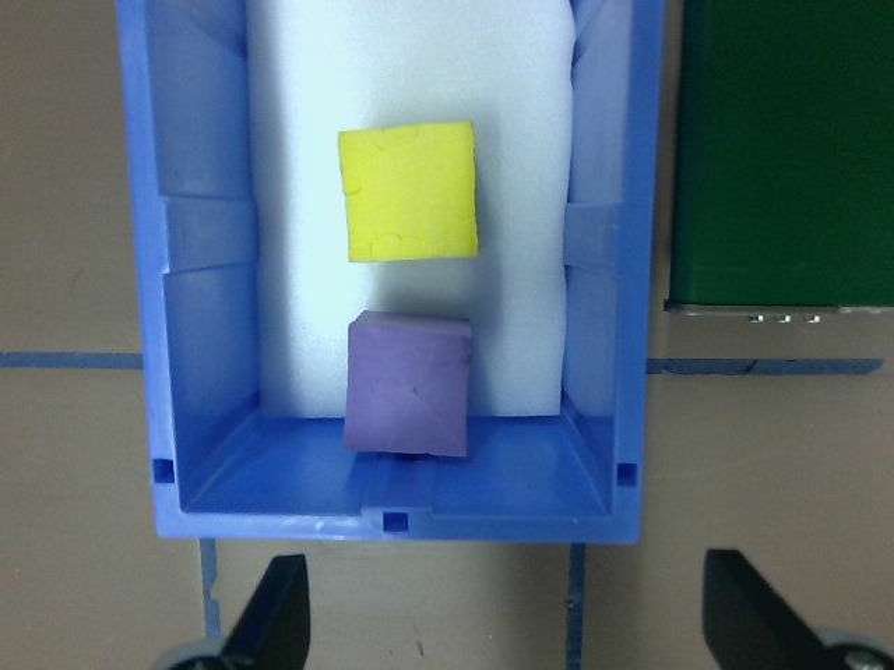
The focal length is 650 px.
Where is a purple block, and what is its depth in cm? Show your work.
Location: (408, 362)
Endpoints: (348, 380), (467, 386)
Span in pixels = √((467 - 348)² + (386 - 380)²) = 119 px
Physical span ≈ 5.6 cm
Distance = focal length × physical span / span in pixels = 650 × 5.6 / 119 = 30.6 cm
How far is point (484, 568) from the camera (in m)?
0.422
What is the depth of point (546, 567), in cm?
42.1
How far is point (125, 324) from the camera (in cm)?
39.7
